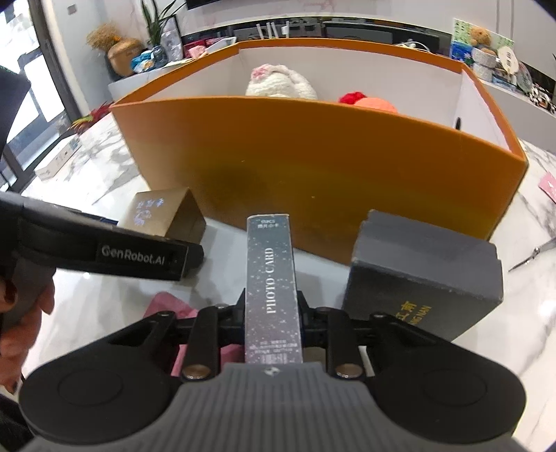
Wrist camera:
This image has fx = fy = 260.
Operator: How far is the orange box located at (x=312, y=173) from me, looking through this camera?
(A) 3 inches
(B) 10 inches
(C) 5 inches
(D) 1 inch
Robot: C
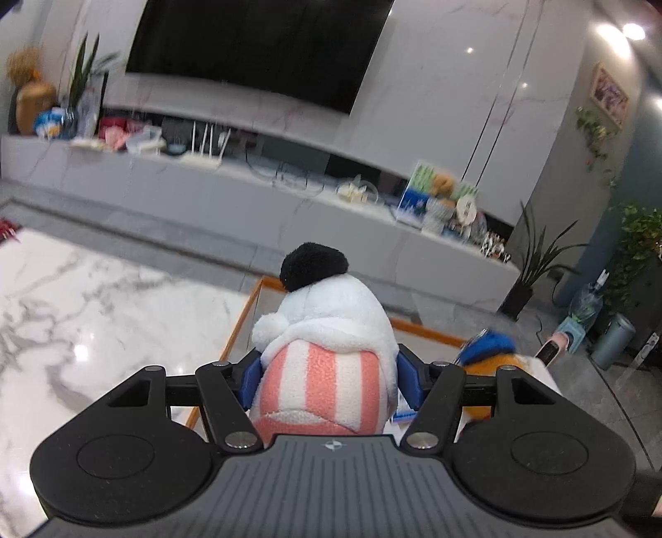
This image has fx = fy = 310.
Operator: How far is the marble table located at (x=104, y=323) from me, looking through this camera?
(A) 2 inches
(B) 3 inches
(C) 6 inches
(D) 12 inches
Robot: D
